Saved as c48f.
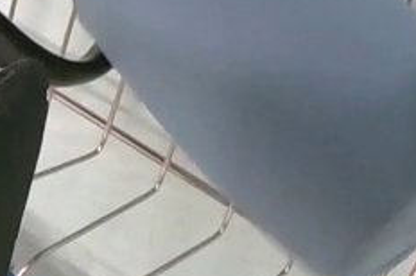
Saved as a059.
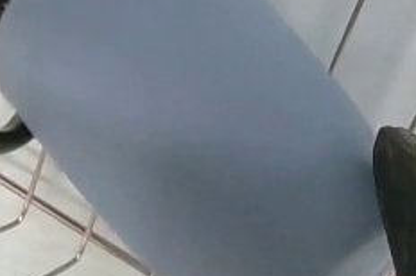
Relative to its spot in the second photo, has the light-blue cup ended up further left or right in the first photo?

right

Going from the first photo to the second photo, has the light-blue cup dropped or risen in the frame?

dropped

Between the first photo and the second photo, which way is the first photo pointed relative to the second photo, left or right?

left

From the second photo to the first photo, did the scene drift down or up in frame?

up

